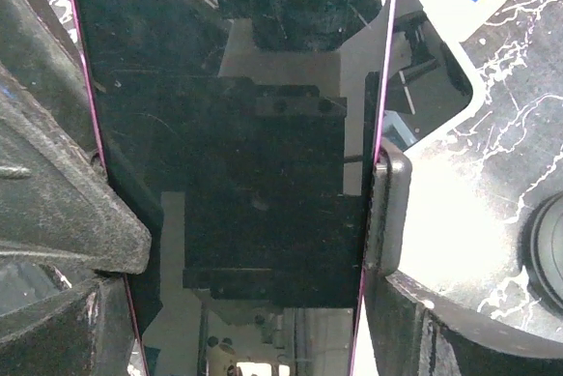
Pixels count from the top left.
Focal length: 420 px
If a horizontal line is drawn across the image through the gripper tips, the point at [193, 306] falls below it.
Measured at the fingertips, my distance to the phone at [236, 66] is 7.6cm.
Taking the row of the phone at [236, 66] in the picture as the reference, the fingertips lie below it.
